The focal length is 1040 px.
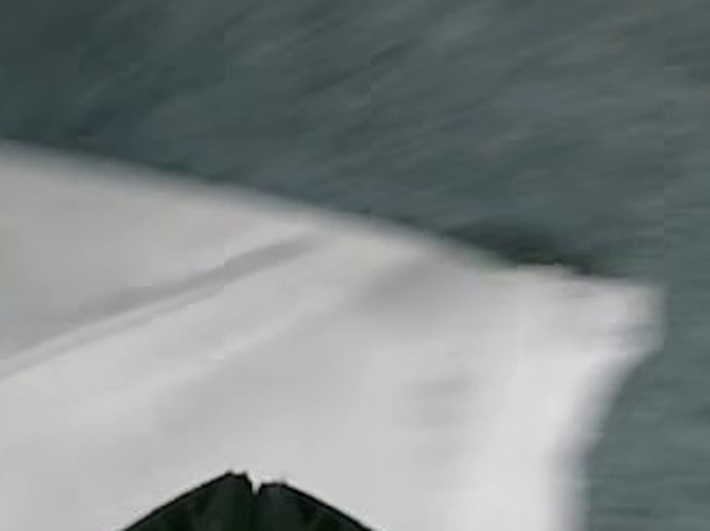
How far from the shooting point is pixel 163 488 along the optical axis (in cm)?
25.1

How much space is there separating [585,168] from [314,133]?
0.235 feet

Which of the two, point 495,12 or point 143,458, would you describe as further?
point 495,12

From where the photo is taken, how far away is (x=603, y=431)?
257 mm

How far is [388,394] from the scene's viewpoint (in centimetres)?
25.7

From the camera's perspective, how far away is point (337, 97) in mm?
280

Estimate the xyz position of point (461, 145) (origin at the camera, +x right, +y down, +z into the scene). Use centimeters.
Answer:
(2.8, -3.2, 27.6)

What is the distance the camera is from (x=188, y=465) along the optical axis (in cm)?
25.2

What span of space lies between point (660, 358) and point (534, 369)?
32mm

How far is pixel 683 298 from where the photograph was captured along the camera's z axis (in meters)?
0.265

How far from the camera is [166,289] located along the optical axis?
10.44 inches

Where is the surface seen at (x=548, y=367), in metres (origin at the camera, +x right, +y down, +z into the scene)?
(0.049, 0.026, 0.260)

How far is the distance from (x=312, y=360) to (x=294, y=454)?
24mm

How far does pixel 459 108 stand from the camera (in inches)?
10.99

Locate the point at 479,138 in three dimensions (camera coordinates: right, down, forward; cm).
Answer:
(3.3, -3.4, 27.7)

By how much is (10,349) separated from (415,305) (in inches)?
4.04

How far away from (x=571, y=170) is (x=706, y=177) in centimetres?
3.5

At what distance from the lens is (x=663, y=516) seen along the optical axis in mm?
252

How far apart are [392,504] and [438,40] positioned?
0.407 feet
